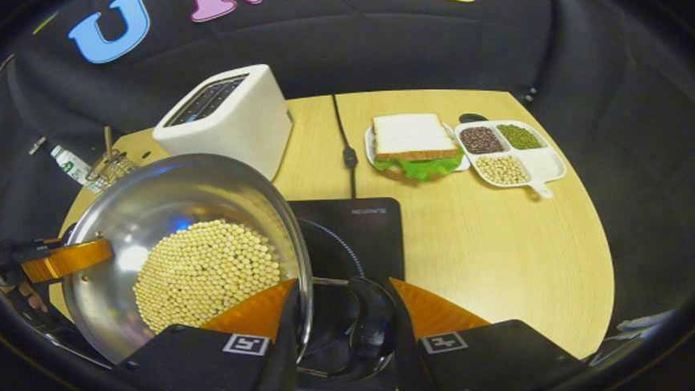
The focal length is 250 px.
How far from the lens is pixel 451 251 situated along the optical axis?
0.235 meters

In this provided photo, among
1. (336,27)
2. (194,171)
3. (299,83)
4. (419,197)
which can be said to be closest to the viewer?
(194,171)

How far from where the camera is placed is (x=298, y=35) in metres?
0.413

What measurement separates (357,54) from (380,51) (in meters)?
0.053

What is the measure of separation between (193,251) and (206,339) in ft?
0.551

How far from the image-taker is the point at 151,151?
1.472 ft

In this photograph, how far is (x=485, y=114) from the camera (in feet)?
1.274

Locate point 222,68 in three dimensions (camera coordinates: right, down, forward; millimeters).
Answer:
(-315, -371, 474)

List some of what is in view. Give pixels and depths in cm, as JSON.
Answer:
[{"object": "induction cooktop", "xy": [361, 233], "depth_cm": 23.1}, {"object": "white toaster", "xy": [228, 111], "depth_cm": 22.2}, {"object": "sandwich", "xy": [413, 143], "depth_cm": 29.2}, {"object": "divided dish", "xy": [510, 151], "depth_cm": 30.5}]

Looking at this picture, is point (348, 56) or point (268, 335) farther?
point (348, 56)

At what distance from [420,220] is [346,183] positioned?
0.106 metres

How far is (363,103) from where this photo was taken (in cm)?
42.4

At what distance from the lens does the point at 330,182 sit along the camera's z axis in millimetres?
313

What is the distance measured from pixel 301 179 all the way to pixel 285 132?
0.097m

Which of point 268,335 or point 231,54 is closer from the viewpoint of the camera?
point 268,335

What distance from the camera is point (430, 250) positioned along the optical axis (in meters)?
0.239

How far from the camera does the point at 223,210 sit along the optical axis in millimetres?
207

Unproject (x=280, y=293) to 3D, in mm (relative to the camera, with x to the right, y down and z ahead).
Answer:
(-35, 59, 118)
